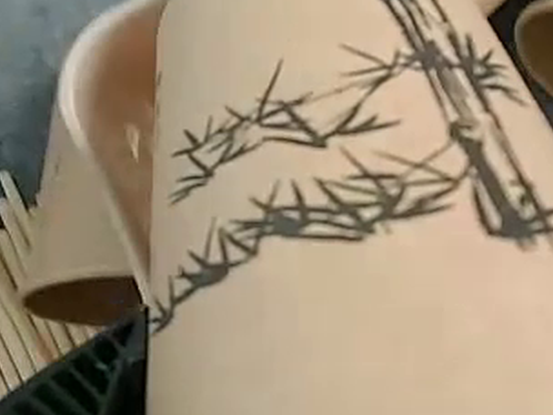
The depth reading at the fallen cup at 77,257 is 232 mm.
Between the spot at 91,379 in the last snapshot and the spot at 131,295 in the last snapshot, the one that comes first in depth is the spot at 91,379 in the last snapshot.
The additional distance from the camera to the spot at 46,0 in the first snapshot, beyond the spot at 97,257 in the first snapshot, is 96 mm.
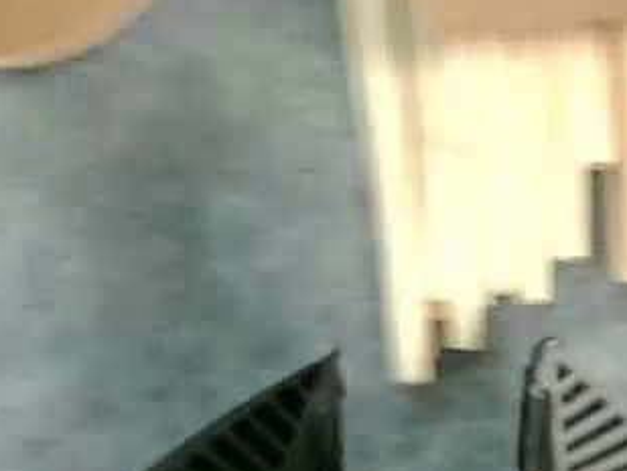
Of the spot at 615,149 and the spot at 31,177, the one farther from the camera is the spot at 31,177.
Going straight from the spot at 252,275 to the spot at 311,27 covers 50 mm.
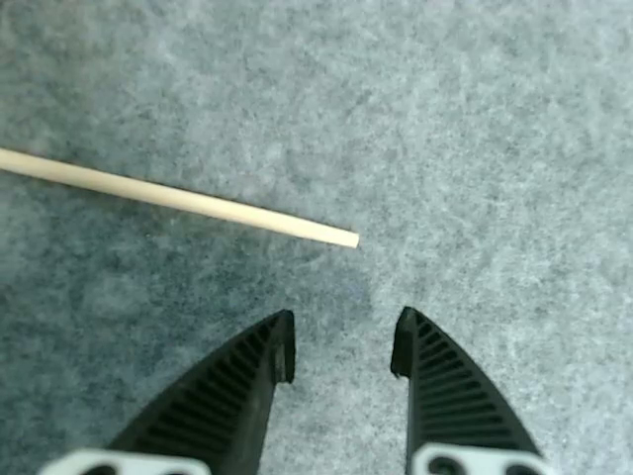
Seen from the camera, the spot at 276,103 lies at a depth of 142 mm.
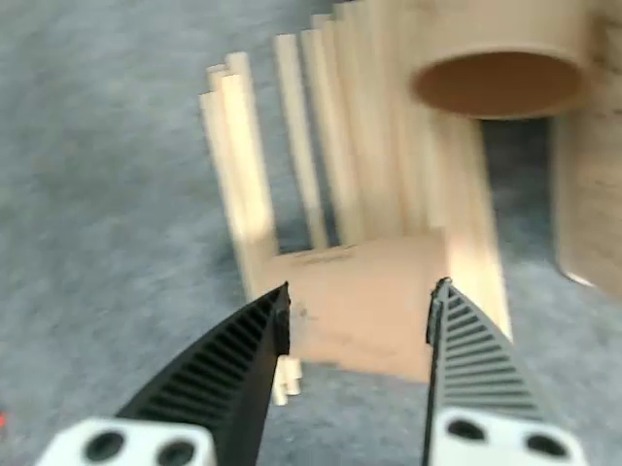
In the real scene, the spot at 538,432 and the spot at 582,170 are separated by 160 mm, point to point.
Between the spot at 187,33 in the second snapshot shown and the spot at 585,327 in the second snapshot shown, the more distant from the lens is the spot at 187,33 in the second snapshot shown.
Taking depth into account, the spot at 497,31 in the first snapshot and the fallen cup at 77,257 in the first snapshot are 166 mm apart.
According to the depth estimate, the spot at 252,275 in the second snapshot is 176 mm from the camera.
